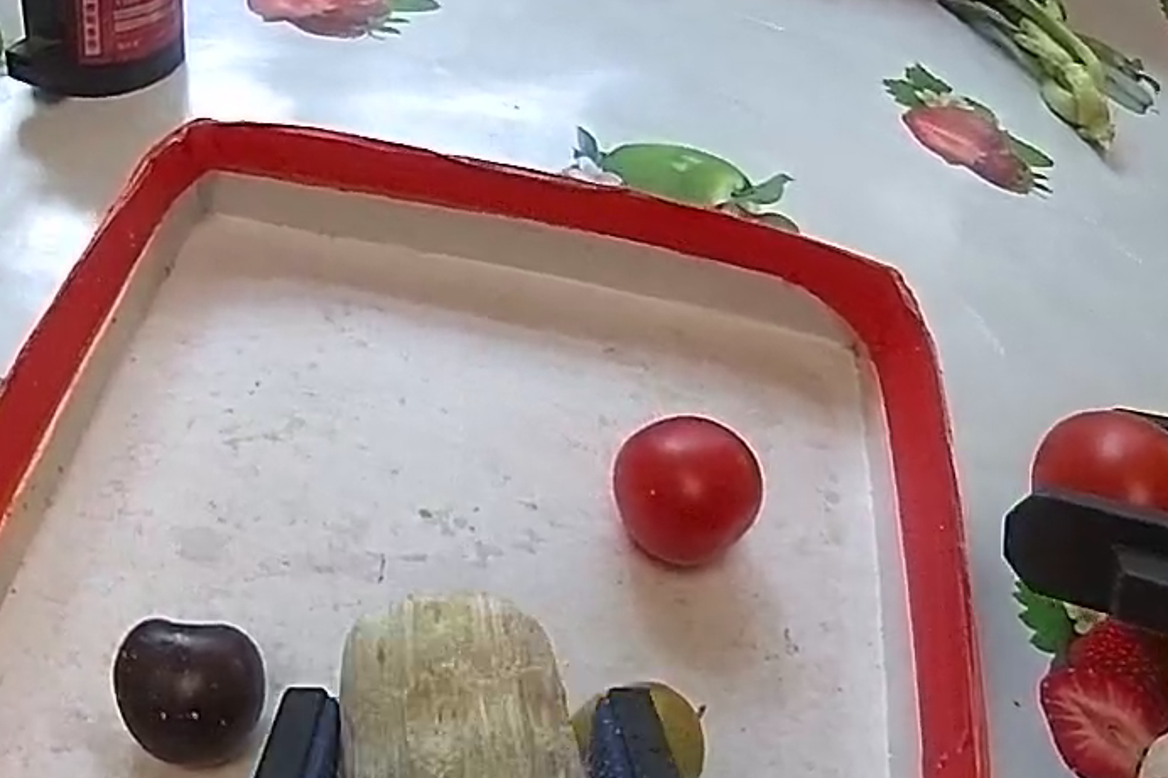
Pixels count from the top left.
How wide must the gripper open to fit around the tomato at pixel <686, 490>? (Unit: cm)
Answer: About 3.2 centimeters across.
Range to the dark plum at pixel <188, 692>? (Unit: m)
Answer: Estimated at 0.173 meters.
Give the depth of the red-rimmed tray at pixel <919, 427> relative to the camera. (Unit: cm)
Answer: 23.9 centimeters.
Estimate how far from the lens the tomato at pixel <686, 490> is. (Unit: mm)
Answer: Depth: 211 millimeters.
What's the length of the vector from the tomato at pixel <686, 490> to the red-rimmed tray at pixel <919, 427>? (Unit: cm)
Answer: I'd say 7.4 centimeters.
